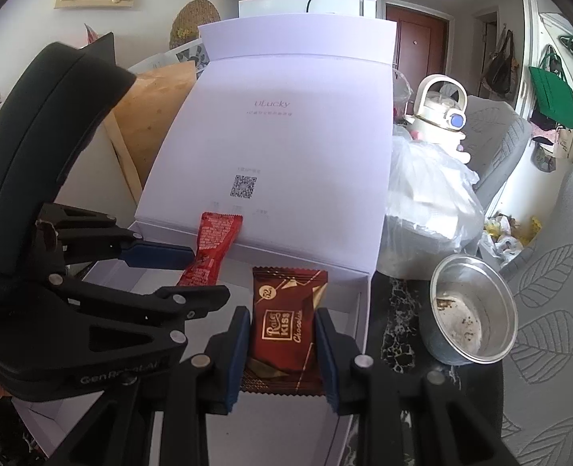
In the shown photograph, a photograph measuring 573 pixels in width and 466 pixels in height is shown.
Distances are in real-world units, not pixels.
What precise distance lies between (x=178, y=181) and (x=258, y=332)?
173mm

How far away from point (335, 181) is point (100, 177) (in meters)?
0.276

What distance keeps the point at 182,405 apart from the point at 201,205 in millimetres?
177

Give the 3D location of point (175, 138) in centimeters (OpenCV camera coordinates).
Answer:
(-11.7, -10.2, 23.0)

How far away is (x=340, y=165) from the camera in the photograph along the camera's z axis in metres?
0.191

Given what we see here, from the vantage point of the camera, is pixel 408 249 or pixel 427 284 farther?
pixel 427 284

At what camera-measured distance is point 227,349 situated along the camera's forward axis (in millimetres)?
75

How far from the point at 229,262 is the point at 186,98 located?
203 mm

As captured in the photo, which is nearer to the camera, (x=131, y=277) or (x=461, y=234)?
(x=461, y=234)

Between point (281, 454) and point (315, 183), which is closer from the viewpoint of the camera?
point (281, 454)

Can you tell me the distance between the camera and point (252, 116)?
0.218 metres

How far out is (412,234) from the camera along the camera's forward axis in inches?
6.91

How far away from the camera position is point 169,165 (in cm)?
22.2

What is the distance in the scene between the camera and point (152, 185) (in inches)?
8.69

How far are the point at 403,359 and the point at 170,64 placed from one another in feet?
2.163

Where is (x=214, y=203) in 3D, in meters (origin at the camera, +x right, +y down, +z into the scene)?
(-0.061, -0.025, 0.201)

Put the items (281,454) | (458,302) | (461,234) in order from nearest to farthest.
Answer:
1. (281,454)
2. (461,234)
3. (458,302)

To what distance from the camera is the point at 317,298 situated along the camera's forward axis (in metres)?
0.106

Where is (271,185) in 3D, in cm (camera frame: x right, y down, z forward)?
(-1.2, -3.9, 19.6)

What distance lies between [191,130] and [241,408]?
0.851ft

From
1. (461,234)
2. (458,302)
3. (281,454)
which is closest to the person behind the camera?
(281,454)

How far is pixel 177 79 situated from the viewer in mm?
238

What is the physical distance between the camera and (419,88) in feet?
0.968
